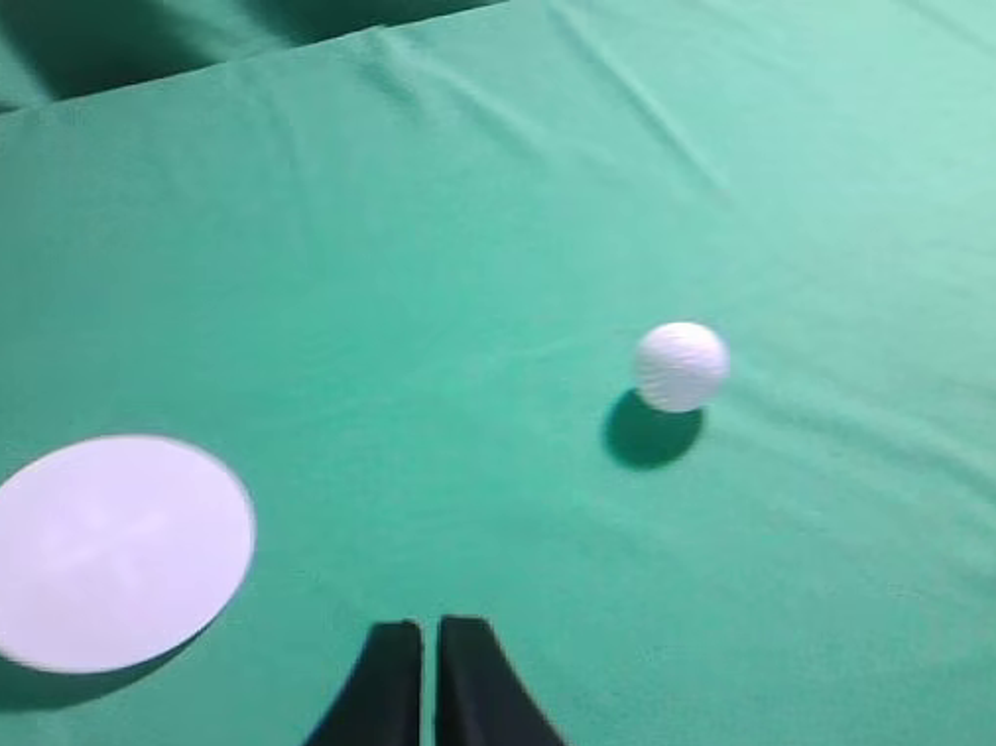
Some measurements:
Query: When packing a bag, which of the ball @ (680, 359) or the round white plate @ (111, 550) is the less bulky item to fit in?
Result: the ball
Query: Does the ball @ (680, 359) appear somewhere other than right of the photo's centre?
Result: no
